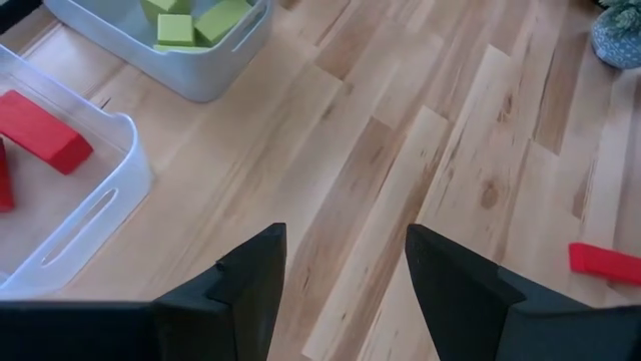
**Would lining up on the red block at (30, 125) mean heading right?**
no

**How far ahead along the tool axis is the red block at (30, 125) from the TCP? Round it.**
14 centimetres

